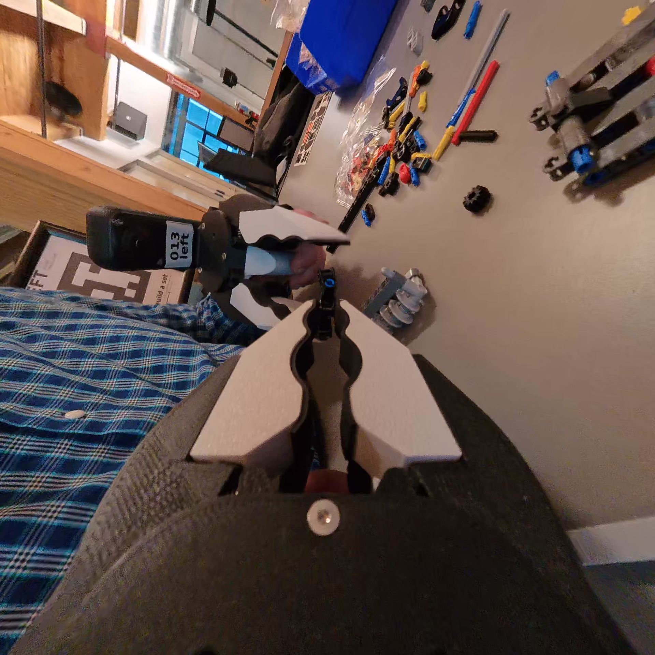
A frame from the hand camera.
### Is the surface at (619, 361) less than 40 millimetres away from where the picture was taken? Reply YES or NO.
NO.

### Depth-wise, how much farther is the surface at (40, 555) than the surface at (282, 383)? (Unit: millimeters)
51

### If I'm looking through this camera, how far away is the surface at (215, 195)? (Unit: millimeters)
4948

### Distance, the surface at (619, 361) to the surface at (282, 383)? (Unit: millimeters)
108

### Need the closer of the surface at (312, 125) and the surface at (134, 373) to the camera.
surface at (134, 373)

